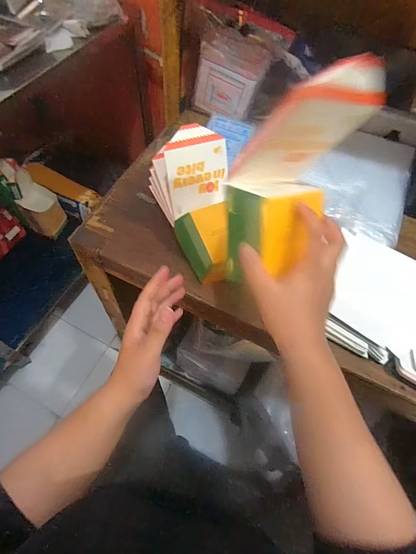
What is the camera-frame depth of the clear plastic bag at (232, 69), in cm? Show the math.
Edges: (242, 35), (209, 114)
True size across the view ~ 17.8 cm
Apparent size = sqrt((242 - 209)**2 + (114 - 35)**2) = 86 px
Focal length ~ 310 px
Depth = focal length * true size / apparent size = 310 * 17.8 / 86 = 64.2 cm
